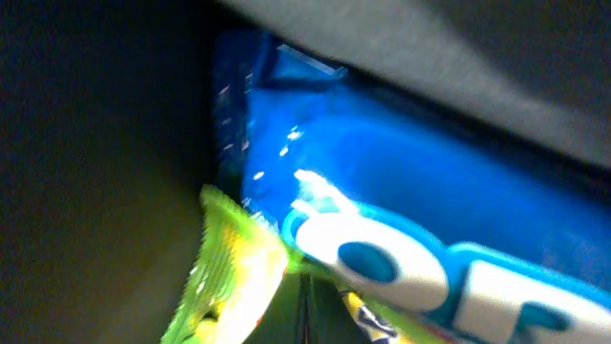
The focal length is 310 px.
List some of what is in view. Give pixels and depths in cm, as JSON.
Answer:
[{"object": "blue packet", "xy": [401, 182], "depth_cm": 6.9}]

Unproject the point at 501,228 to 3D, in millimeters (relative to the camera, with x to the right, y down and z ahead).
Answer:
(42, 12, 65)

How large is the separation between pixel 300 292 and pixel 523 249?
0.049m

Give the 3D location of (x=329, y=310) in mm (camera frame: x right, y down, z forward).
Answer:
(6, 30, 66)

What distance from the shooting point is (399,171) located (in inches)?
2.73

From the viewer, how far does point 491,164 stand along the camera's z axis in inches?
2.65

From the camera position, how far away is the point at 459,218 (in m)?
0.067

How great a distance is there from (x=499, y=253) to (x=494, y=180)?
1.6 cm

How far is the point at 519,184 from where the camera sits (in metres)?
0.066

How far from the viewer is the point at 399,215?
0.070 metres

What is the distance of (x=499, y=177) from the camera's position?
0.219 ft

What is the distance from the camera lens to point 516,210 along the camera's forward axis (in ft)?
0.214

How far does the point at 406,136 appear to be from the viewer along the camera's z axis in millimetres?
69

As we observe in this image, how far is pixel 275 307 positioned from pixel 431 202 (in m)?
0.041
